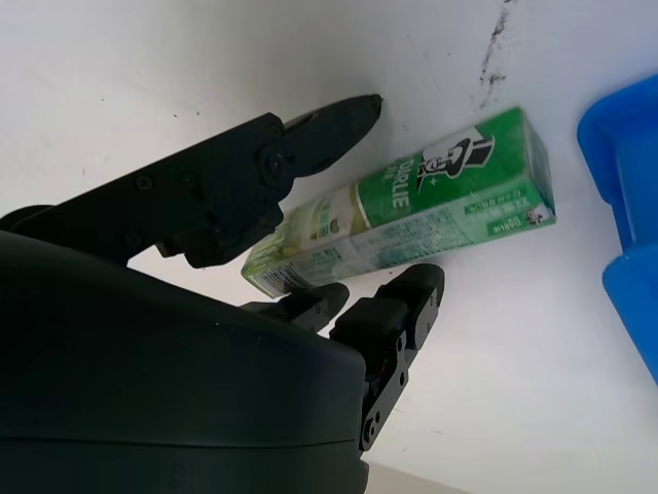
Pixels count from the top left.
Q1. Tell me the distance between the camera and the box at x=443, y=206. Reply in plain English.
A1. The distance from the camera to the box at x=443, y=206 is 0.131 meters.

Q2. Tell me the distance between the camera and the spot at pixel x=207, y=403. Reply in plain English.
A2. The distance from the camera to the spot at pixel x=207, y=403 is 0.062 meters.

Q3. Tell me the distance between the camera and the spot at pixel x=422, y=408. Reply in plain English.
A3. The distance from the camera to the spot at pixel x=422, y=408 is 0.352 meters.

Q4. Tell me the distance between the camera and the spot at pixel x=223, y=379. Reply in plain English.
A4. The distance from the camera to the spot at pixel x=223, y=379 is 0.064 meters.

